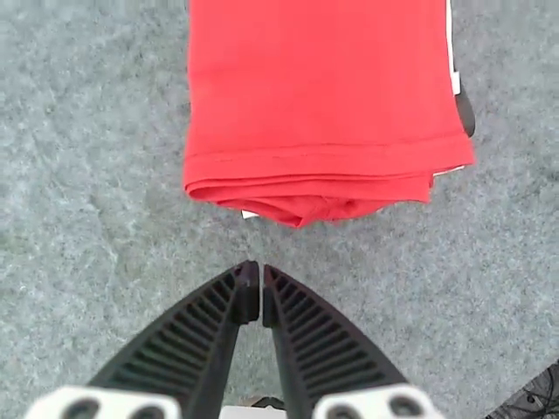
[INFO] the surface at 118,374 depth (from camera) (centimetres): 8.3
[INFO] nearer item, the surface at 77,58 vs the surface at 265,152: surface at 265,152
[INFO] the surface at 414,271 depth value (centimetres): 27.7
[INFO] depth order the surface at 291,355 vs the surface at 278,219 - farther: surface at 278,219
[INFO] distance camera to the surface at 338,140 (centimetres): 21.0
